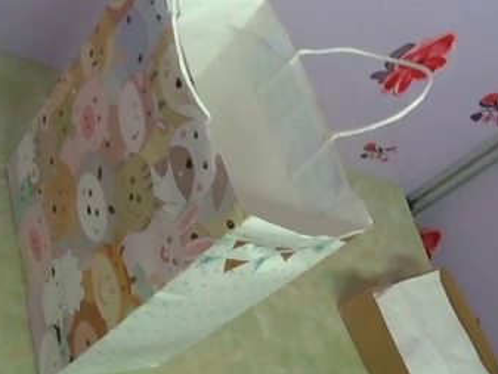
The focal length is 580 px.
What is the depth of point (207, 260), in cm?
34.0
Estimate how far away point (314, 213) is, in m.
0.41
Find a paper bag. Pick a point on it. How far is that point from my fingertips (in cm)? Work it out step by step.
Where the fingertips would meet: at (275, 369), depth ~ 9.5 cm
Paper bag: at (178, 181), depth ~ 34.1 cm
Ahead = object depth - fingertip depth = 34.1 - 9.5 = 24.6 cm
Right of the fingertips ~ -5.4 cm
Down from the fingertips ~ -3.3 cm
Total distance = sqrt(ahead**2 + right**2 + down**2) = sqrt(24.6**2 + (-5.4)**2 + (-3.3)**2) = 25.4 cm
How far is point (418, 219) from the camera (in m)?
1.08
